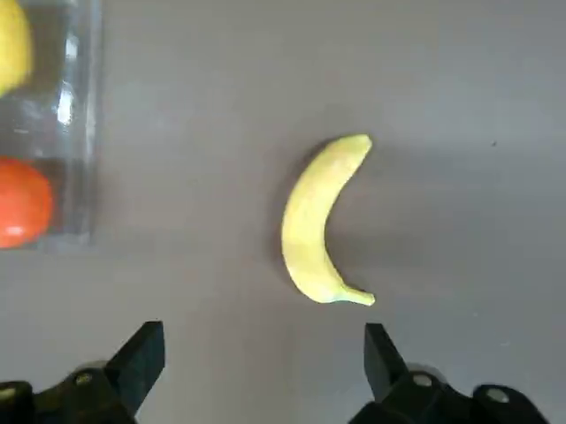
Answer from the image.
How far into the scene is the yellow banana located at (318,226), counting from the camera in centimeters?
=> Relative to the camera, the yellow banana located at (318,226) sits at a depth of 31.8cm.
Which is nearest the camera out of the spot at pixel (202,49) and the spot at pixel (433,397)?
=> Weighing the spot at pixel (202,49) against the spot at pixel (433,397) for camera distance, the nearer is the spot at pixel (433,397).
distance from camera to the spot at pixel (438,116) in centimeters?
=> From where the picture was taken, the spot at pixel (438,116) is about 31.6cm away.
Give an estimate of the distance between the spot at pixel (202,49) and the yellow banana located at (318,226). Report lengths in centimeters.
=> The spot at pixel (202,49) and the yellow banana located at (318,226) sit about 18.8cm from each other.
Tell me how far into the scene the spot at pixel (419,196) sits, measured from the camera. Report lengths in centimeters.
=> Measured from the camera, the spot at pixel (419,196) is 33.3cm away.
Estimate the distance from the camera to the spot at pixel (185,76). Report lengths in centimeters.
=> The camera is separated from the spot at pixel (185,76) by 30.4cm.
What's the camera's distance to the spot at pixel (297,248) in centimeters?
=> From the lens, the spot at pixel (297,248) is about 31.9cm away.
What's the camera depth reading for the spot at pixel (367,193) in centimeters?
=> Along the camera's viewing axis, the spot at pixel (367,193) is 33.2cm out.
